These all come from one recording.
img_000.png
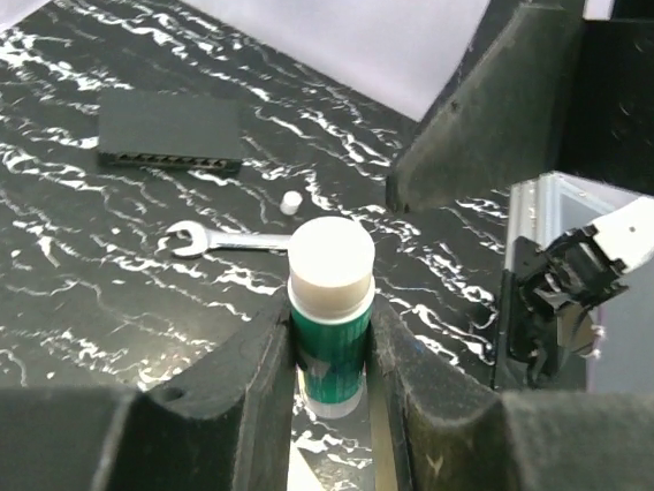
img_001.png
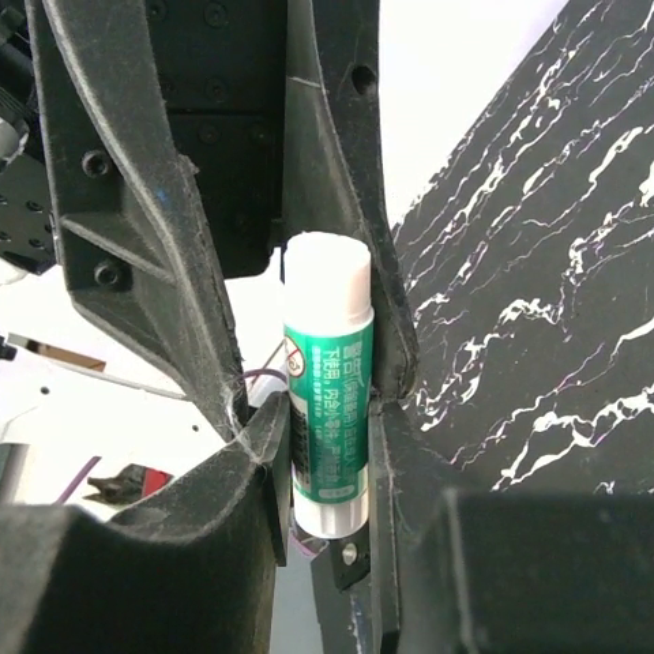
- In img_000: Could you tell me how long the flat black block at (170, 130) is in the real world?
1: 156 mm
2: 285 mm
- 1
